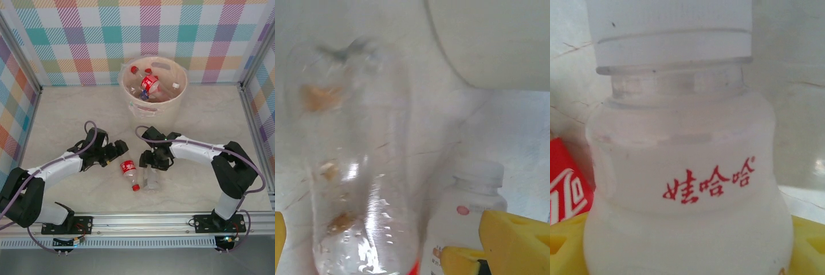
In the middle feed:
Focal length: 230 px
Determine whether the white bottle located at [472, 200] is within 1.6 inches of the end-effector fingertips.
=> Nope.
